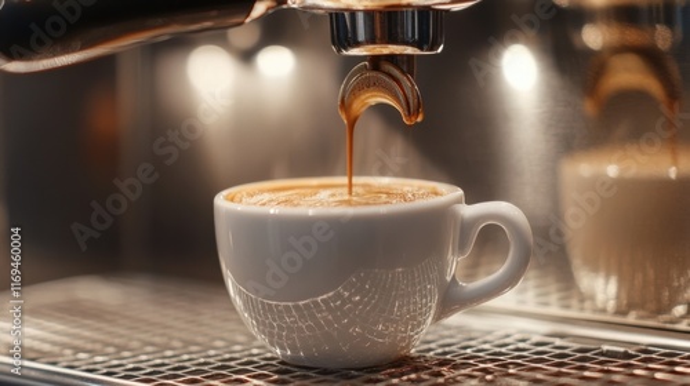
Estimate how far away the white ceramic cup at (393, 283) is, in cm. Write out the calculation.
Opposite edges: (219, 263), (528, 263)
Physical size ≈ 9.5 cm
Size in pixels = 528 − 219 = 309 px
Focal length ≈ 1790 px
Distance from the camera = focal length × physical size ÷ size in pixels = 1790 × 9.5 ÷ 309 = 55.0 cm
